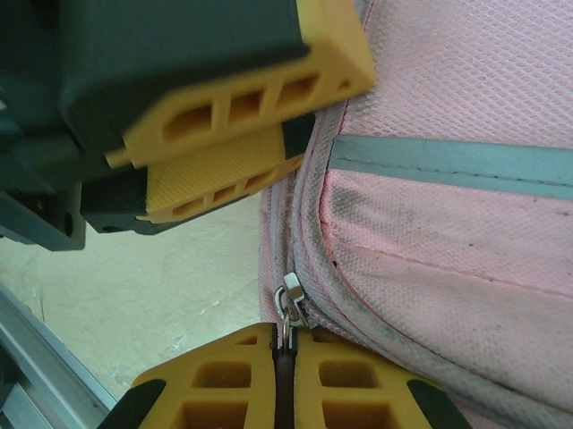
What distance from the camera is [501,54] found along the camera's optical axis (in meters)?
0.086

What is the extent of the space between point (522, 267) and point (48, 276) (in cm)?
29.4

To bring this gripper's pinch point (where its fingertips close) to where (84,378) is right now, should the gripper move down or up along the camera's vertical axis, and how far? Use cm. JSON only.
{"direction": "down", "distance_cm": 7.2}

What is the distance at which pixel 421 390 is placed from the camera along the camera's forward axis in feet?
0.198

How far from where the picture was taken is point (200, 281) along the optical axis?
208 millimetres

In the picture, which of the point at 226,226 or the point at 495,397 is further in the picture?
the point at 226,226

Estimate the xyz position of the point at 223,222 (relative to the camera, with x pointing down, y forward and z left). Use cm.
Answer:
(0.5, 21.1, 3.9)

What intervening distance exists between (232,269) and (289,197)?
0.361 feet

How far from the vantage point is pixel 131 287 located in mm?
226

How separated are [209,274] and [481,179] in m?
0.160

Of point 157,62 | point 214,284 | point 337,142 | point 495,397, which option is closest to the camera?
point 157,62

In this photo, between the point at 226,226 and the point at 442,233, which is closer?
the point at 442,233

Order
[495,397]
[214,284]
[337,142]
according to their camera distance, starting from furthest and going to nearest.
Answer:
1. [214,284]
2. [337,142]
3. [495,397]

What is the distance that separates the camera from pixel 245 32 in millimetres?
46

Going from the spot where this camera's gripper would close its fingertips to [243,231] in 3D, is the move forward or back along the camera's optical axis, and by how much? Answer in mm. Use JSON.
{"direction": "forward", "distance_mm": 111}

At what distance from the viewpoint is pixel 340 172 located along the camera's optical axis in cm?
9.6

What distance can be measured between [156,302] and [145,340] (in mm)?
24

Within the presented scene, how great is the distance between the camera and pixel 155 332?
21.3cm

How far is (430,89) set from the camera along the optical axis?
0.300 ft

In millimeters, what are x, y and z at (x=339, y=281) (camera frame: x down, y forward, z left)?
(17, 87, -13)

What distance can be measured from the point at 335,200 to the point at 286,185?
17 millimetres

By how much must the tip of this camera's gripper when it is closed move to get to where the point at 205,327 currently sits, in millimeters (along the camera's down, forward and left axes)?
(30, 107, 49)

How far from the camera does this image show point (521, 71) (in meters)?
0.083

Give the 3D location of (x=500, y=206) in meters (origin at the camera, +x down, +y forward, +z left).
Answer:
(-0.002, 0.081, -0.050)

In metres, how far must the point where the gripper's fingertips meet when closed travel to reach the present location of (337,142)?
0.057

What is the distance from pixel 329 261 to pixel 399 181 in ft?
0.092
